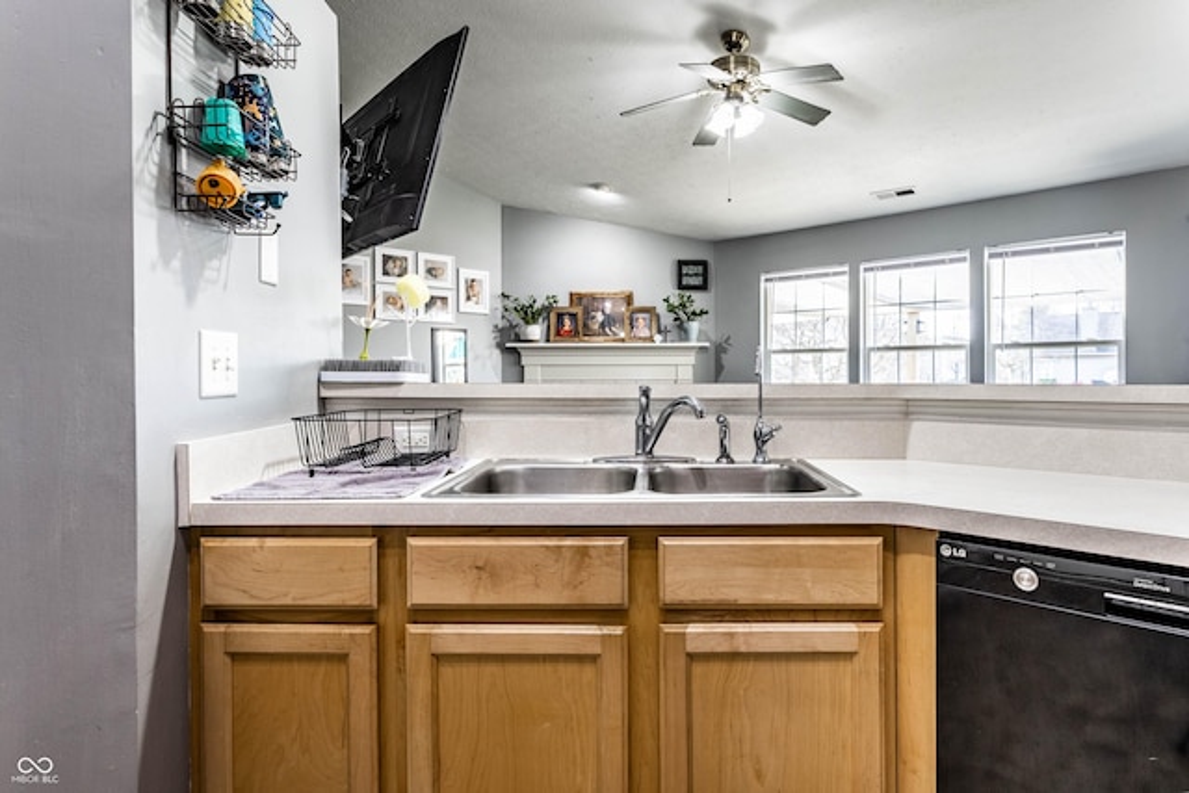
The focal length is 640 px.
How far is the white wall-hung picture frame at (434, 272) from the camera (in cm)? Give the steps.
Edges: (417, 270), (455, 270)
Physical span ≈ 29.6 cm
Span in pixels = 455 − 417 = 38 px
Depth = focal length × physical span / span in pixels = 640 × 29.6 / 38 = 498.5 cm
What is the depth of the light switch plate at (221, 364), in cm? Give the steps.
Edges: (219, 330), (219, 398)
Physical span ≈ 13.0 cm
Span in pixels = 398 − 330 = 68 px
Depth = focal length × physical span / span in pixels = 640 × 13.0 / 68 = 122.4 cm
